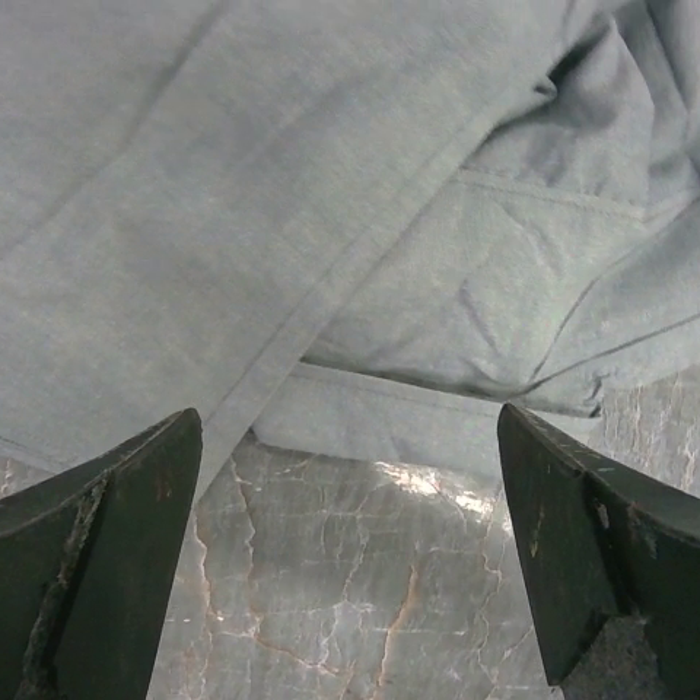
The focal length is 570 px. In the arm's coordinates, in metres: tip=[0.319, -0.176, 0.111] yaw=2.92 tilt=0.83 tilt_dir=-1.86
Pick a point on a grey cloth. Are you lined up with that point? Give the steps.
Grey cloth: at (270, 215)
Spot straight below the gripper: (336, 388)
Gap right in the image ≈ -0.024 m
Gap up in the image ≈ 0.066 m
Image right, in the arm's axes = (cos(yaw), sin(yaw)) = (cos(2.92), sin(2.92)) = (-0.976, 0.220)
Image up, in the arm's axes = (-sin(yaw), cos(yaw)) = (-0.220, -0.976)
Move = gap right * image right + gap up * image up = -0.024 * (-0.976, 0.220) + 0.066 * (-0.220, -0.976) = (0.009, -0.070) m
Goal = tip + move = (0.319, -0.176) + (0.009, -0.070) = (0.328, -0.246) m
Length of the move = sqrt(0.009^2 + (-0.070)^2) = 0.071 m
Lined up (within 0.02 m)? 0.071 >= 0.02, so no
